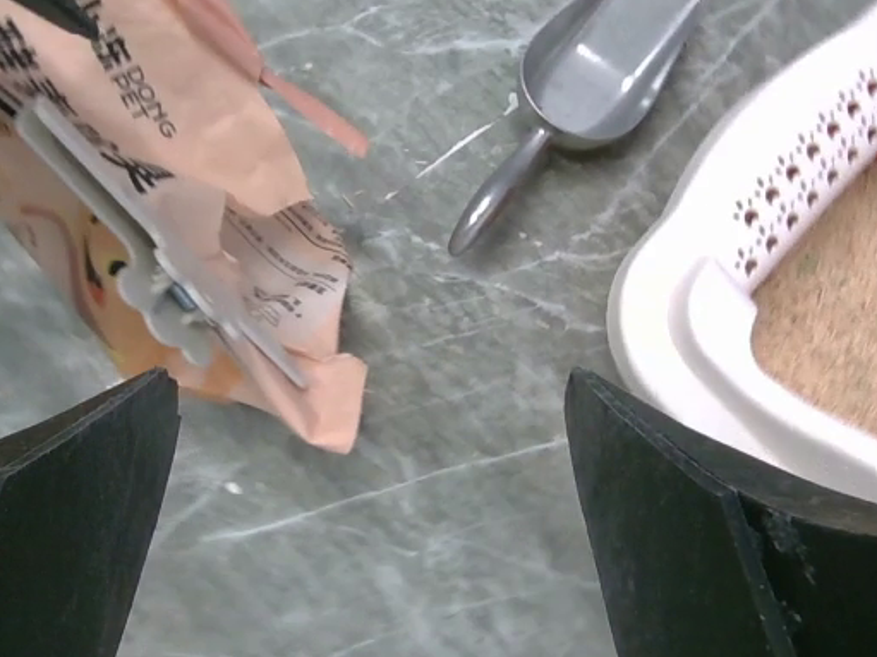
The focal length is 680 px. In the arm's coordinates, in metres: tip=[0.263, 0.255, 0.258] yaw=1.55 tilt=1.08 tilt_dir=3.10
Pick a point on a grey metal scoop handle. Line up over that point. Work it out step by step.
Grey metal scoop handle: at (489, 199)
Where the gripper would land: (378, 417)
Offset right in the image ≈ 0.061 m
Offset up in the image ≈ 0.116 m
Image right, in the arm's axes = (cos(yaw), sin(yaw)) = (cos(1.55), sin(1.55)) = (0.021, 1.000)
Image up, in the arm's axes = (-sin(yaw), cos(yaw)) = (-1.000, 0.021)
Move = offset right × image right + offset up × image up = 0.061 × (0.021, 1.000) + 0.116 × (-1.000, 0.021) = (-0.115, 0.063) m
Goal = tip + move = (0.263, 0.255) + (-0.115, 0.063) = (0.148, 0.318) m
Distance to move = √((-0.115)² + 0.063²) = 0.131 m
Lined up to begin with (within 0.02 m)? 0.131 ≥ 0.02, so no
